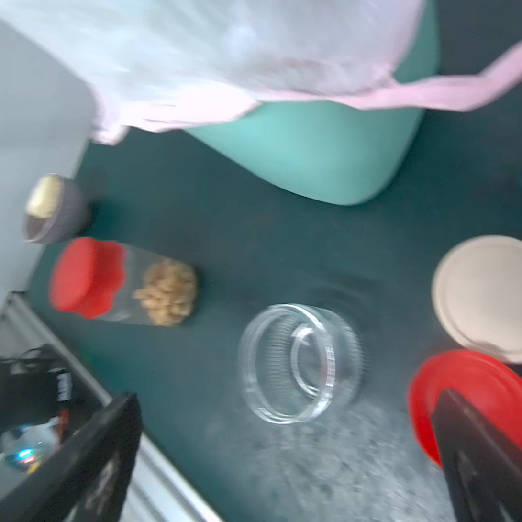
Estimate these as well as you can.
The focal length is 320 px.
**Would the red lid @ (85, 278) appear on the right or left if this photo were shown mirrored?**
right

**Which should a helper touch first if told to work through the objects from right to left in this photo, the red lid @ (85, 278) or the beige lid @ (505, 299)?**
the beige lid

